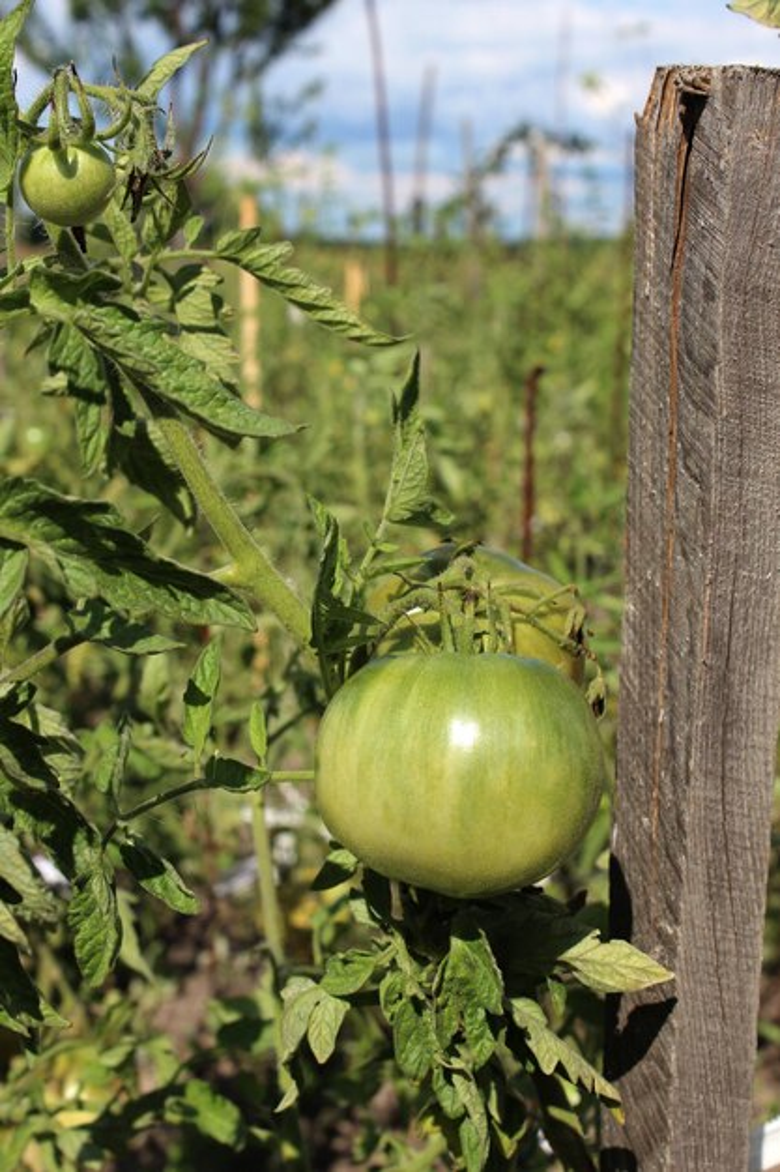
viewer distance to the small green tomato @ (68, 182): 0.558 m.
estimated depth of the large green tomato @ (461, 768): 0.554 m.
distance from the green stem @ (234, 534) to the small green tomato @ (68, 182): 0.128 m.
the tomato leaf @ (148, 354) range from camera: 0.544 m.
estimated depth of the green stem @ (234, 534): 0.624 m.
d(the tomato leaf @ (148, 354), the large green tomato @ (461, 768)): 0.149 m.
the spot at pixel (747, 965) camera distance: 0.626 m.
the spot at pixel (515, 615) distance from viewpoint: 0.602 m.
